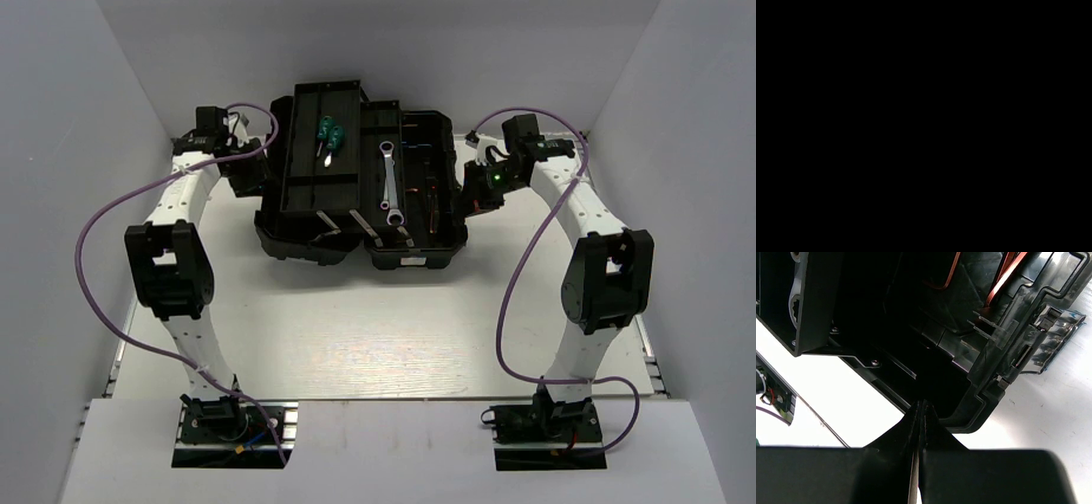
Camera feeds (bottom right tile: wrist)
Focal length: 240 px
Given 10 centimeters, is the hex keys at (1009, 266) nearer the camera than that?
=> no
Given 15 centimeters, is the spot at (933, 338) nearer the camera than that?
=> no
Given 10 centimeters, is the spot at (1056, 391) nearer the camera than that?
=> no
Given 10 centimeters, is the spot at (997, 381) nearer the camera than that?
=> no
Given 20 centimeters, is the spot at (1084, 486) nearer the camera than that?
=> no
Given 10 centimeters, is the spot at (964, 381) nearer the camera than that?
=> no
